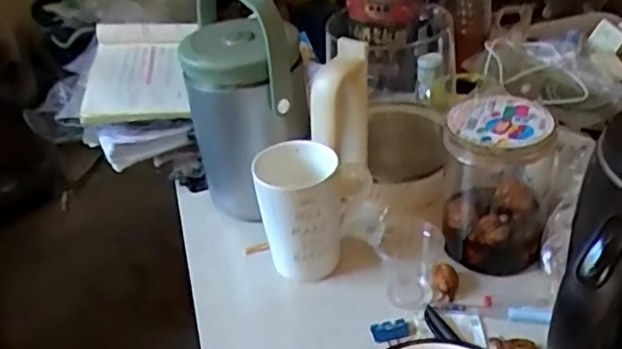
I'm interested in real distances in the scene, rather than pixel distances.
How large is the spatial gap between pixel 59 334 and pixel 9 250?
0.338 meters

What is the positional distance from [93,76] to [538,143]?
625 millimetres

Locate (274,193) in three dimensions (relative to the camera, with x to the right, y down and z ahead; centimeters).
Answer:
(-3.4, 1.8, 61.3)

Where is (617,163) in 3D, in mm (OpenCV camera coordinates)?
(180, -6, 384)

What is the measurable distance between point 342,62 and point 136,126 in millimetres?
329

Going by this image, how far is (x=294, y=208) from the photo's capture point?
0.611 meters

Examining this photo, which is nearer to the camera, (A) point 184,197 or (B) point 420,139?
(B) point 420,139

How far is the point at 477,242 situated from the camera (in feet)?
2.054

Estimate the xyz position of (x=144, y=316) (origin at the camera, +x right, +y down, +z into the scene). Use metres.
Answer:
(-0.309, 0.263, 1.211)

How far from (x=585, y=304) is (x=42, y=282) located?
4.122ft

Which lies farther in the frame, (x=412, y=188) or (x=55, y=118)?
(x=55, y=118)

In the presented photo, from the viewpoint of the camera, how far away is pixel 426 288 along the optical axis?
0.628 meters

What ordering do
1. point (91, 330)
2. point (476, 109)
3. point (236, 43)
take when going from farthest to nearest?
point (91, 330)
point (236, 43)
point (476, 109)

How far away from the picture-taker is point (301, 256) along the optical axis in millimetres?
647

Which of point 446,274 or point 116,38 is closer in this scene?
point 446,274

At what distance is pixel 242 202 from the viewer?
76.4cm

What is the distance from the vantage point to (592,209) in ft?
1.293

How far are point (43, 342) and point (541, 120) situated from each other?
3.316 ft

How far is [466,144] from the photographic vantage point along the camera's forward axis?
1.930ft

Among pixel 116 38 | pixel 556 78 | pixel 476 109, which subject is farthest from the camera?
pixel 116 38

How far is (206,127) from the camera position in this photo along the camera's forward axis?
0.756 m

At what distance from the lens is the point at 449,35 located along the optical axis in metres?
0.674

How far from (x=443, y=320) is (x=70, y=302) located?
96.2cm
